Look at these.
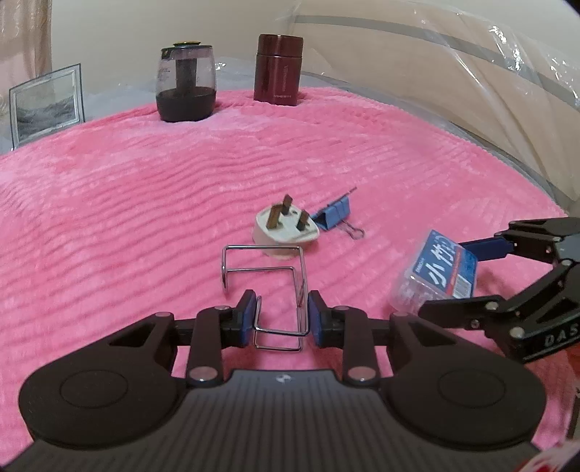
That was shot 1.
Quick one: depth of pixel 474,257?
179 mm

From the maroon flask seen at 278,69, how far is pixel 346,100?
254 mm

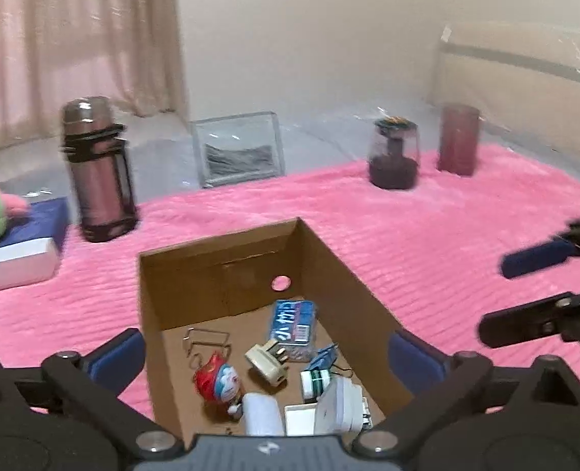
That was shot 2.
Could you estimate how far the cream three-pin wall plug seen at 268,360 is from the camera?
393 mm

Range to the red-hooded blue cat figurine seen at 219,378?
344 mm

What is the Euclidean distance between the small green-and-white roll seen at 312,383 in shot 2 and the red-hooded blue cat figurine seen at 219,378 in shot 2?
99 mm

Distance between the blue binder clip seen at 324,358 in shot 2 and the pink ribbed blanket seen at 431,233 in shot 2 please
369 mm

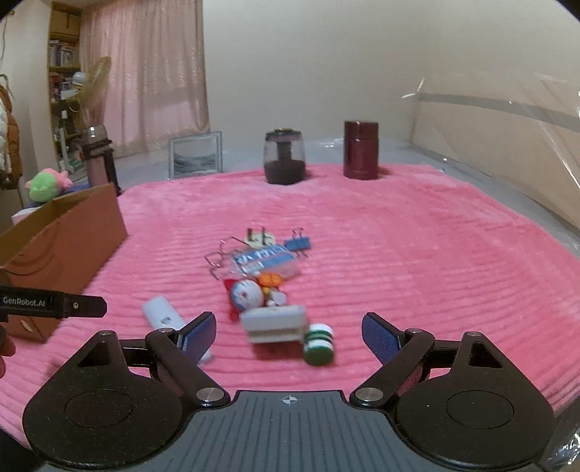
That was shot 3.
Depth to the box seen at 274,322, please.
247 mm

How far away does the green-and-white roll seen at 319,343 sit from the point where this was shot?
245 mm

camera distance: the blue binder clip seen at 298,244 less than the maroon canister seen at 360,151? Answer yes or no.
Yes

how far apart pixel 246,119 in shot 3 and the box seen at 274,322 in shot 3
1398 mm

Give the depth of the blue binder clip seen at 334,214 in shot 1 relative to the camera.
251 mm

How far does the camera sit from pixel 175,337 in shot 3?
90 mm

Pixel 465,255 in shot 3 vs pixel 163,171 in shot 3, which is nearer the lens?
Pixel 465,255 in shot 3

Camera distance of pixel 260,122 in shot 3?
1394 mm

